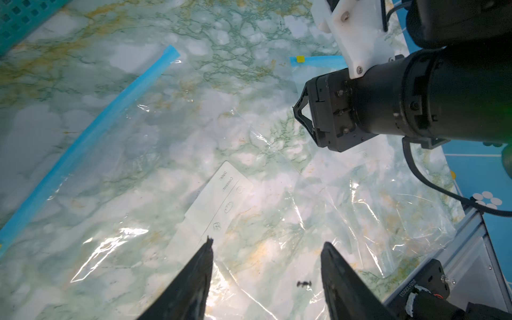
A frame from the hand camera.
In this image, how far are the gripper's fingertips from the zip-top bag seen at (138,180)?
18.7 cm.
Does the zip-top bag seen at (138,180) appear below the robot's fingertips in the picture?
No.
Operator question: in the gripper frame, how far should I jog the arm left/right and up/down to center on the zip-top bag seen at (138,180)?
Left: 14.7 cm; down: 3.5 cm.
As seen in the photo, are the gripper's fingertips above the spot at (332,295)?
Yes.
